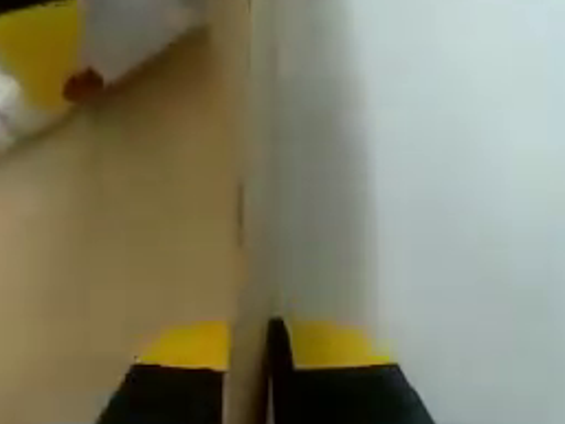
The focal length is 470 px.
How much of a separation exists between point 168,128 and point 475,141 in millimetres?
106

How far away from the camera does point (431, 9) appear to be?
165 millimetres

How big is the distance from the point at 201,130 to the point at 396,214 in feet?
0.229

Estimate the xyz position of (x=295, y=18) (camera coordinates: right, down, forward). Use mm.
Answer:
(6, -74, 168)

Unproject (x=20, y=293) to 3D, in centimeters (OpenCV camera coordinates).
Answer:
(-8.7, 3.1, 13.9)

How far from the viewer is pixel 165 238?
14.3cm

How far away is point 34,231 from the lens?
14.5cm

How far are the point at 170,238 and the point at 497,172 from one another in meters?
0.108

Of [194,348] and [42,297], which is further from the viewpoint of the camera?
[42,297]

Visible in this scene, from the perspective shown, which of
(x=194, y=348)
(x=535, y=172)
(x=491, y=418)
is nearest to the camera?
(x=194, y=348)

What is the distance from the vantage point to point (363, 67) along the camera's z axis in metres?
0.159

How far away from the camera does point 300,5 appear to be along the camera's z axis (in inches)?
6.67

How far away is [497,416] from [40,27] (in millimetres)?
166

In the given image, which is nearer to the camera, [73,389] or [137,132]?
[73,389]

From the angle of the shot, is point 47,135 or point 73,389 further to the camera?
point 47,135

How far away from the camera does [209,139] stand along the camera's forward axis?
0.152 metres

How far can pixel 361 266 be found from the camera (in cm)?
14.0

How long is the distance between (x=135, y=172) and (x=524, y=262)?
0.131 metres

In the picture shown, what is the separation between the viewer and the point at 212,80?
0.159 metres

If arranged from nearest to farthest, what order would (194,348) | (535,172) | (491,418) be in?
(194,348)
(491,418)
(535,172)

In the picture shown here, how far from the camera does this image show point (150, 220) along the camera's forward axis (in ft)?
0.474

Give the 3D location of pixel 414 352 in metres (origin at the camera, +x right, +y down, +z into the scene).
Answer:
(0.039, 0.043, 0.131)

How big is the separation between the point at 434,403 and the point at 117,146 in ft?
0.434
